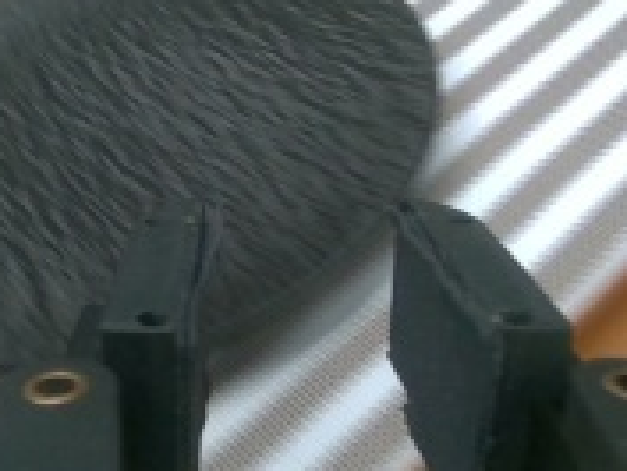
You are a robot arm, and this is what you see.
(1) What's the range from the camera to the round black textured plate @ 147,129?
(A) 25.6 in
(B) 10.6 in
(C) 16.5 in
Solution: B
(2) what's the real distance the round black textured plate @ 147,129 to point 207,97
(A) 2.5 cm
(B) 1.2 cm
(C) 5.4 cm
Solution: A
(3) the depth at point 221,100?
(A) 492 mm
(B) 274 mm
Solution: B
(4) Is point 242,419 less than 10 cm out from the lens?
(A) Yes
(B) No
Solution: B
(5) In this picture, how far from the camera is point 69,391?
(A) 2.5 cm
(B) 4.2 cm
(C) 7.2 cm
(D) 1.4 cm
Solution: C
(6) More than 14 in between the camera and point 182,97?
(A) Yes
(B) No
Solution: B
